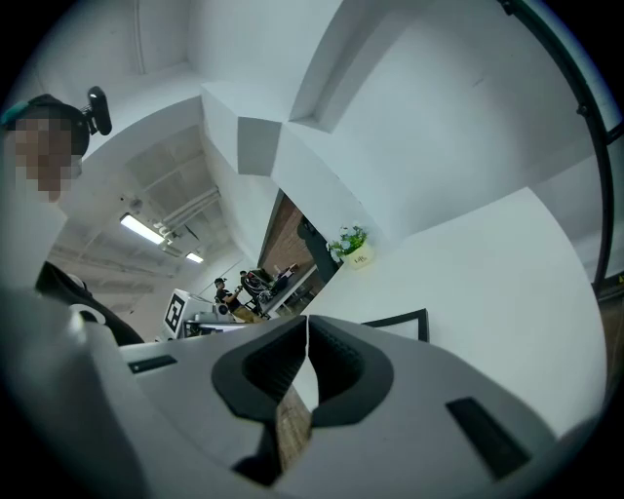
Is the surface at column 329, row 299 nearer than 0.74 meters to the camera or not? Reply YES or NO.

YES

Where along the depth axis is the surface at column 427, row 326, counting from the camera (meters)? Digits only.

0.190

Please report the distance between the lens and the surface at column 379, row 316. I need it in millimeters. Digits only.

307

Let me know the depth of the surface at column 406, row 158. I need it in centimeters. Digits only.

48.3

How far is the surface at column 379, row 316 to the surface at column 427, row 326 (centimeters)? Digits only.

12.6

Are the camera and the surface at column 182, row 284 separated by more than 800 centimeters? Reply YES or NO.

NO

